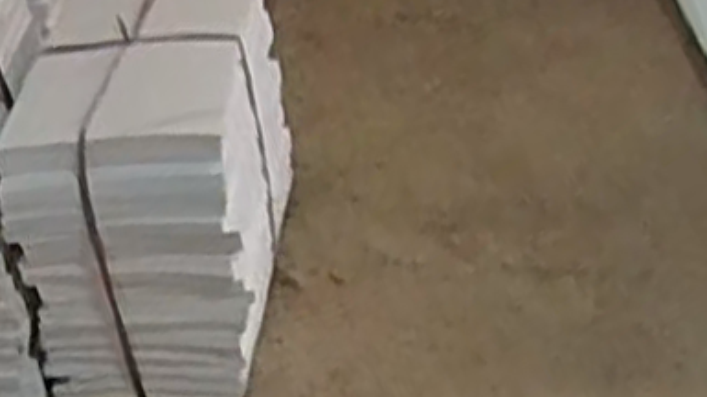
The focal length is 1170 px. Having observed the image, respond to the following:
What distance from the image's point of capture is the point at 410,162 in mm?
1132

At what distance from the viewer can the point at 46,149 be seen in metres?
0.75

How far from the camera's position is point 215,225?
76.4 centimetres

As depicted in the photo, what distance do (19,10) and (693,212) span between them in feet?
2.02

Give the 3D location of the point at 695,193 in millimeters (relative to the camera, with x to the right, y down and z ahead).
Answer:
(312, -4, 1083)

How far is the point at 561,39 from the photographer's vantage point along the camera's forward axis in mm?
1278

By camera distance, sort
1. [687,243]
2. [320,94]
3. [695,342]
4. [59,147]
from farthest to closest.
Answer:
[320,94]
[687,243]
[695,342]
[59,147]

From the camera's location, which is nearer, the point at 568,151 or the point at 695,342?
the point at 695,342

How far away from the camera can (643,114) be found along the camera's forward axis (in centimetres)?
115.6

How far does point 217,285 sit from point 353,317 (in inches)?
7.07

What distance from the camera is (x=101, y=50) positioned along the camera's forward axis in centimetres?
83.1

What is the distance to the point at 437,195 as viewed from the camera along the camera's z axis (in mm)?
1091

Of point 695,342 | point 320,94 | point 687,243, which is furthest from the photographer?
point 320,94

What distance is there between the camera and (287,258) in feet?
3.28

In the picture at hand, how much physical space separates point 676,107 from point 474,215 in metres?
0.25

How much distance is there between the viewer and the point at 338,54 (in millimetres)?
1300

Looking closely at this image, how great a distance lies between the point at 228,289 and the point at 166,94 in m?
0.14

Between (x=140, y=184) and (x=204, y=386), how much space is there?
17.6 centimetres

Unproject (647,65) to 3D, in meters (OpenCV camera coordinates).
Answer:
(0.298, -0.135, 1.199)

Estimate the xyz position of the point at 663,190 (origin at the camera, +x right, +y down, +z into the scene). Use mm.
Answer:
(290, -8, 1103)

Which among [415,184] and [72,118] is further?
[415,184]

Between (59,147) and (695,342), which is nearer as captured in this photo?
(59,147)

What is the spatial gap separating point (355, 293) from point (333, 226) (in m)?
0.09
